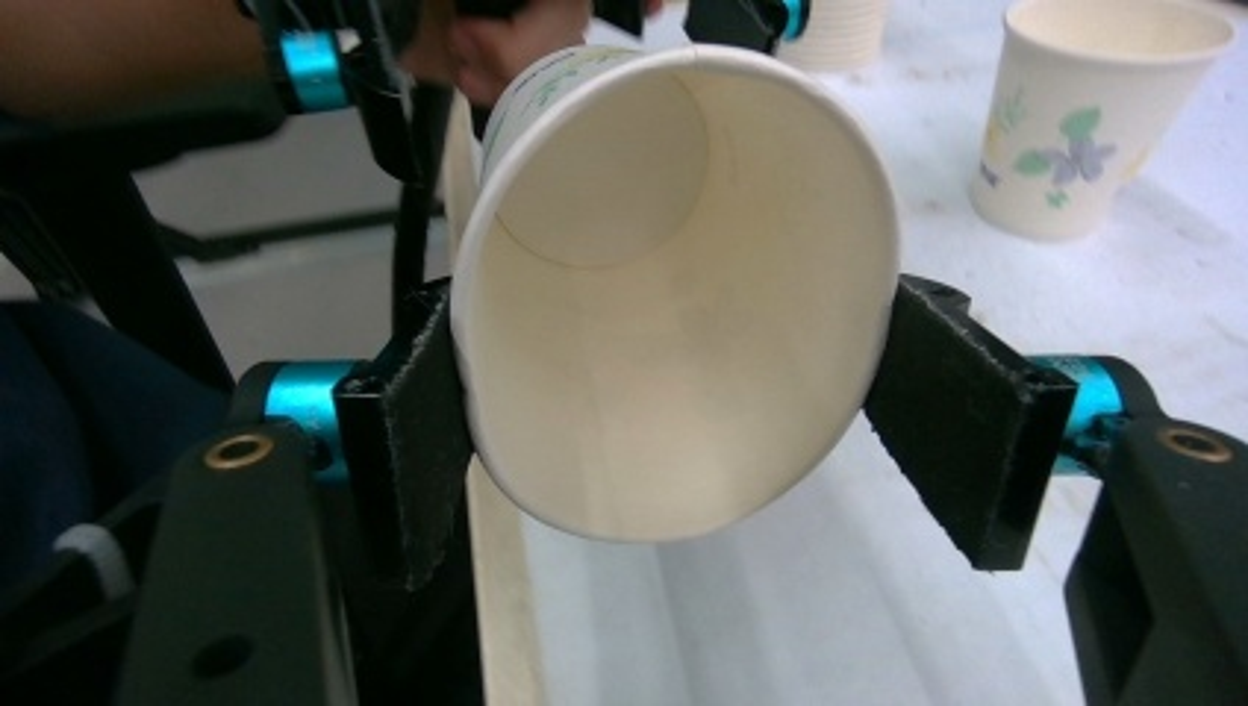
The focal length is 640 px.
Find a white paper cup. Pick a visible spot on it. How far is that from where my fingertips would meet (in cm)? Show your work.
Where the fingertips would meet: pixel (674, 389), depth ~ 11.2 cm
White paper cup: pixel (672, 289), depth ~ 14.5 cm
Forward = object depth - fingertip depth = 14.5 - 11.2 = 3.3 cm
Right of the fingertips ~ 0.2 cm
Down from the fingertips ~ -2.1 cm
Straight-line distance = sqrt(forward**2 + right**2 + down**2) = sqrt(3.3**2 + 0.2**2 + (-2.1)**2) = 3.9 cm
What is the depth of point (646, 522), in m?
0.10
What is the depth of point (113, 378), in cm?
28.8
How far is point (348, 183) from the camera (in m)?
1.57
